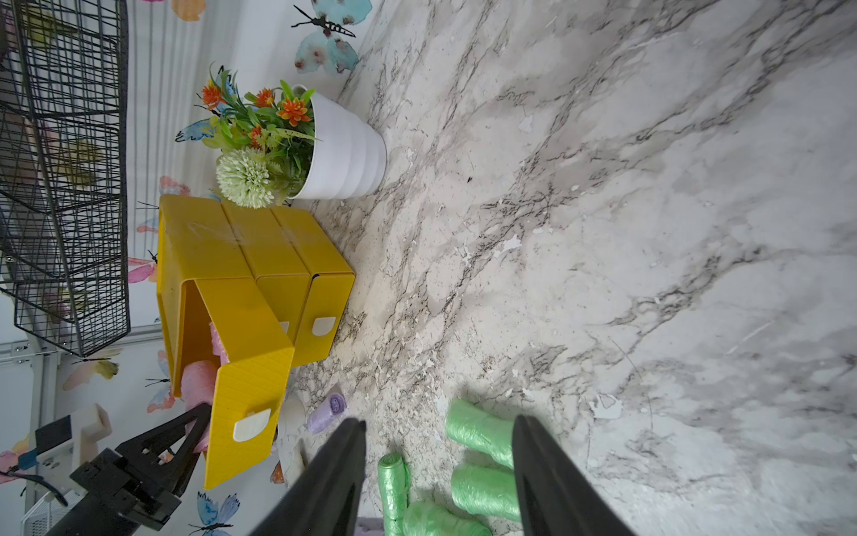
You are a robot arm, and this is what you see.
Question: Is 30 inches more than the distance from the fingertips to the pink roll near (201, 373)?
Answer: Yep.

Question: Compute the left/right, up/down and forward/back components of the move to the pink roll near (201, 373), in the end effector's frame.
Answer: 11.7 inches left / 7.8 inches down / 8.7 inches forward.

